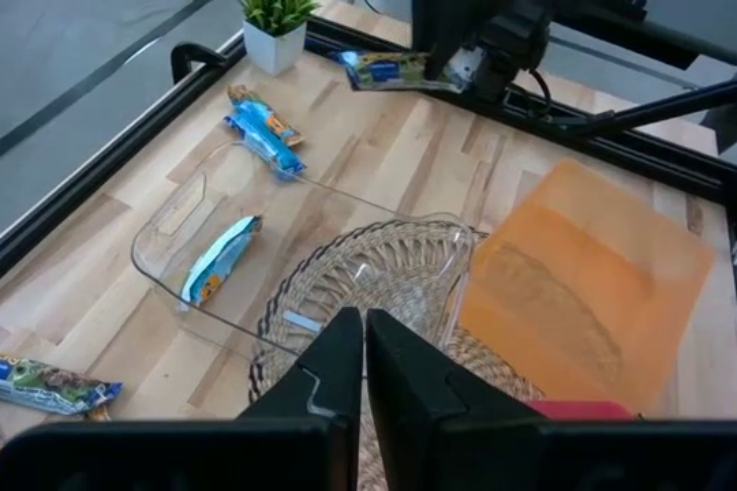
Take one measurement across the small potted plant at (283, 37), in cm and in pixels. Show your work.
True size ~ 8.6 cm
Endpoints: (244, 37), (305, 37)
Size in pixels = 305 - 244 = 61 px
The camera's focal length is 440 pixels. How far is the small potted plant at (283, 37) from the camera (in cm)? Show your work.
Distance from the camera = focal length * true size / size in pixels = 440 * 8.6 / 61 = 62.0 cm
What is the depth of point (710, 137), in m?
0.681
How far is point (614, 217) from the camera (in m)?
0.525
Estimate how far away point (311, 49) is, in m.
0.702
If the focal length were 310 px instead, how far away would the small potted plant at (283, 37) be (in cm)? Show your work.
Distance from the camera = focal length * true size / size in pixels = 310 * 8.6 / 61 = 43.7 cm
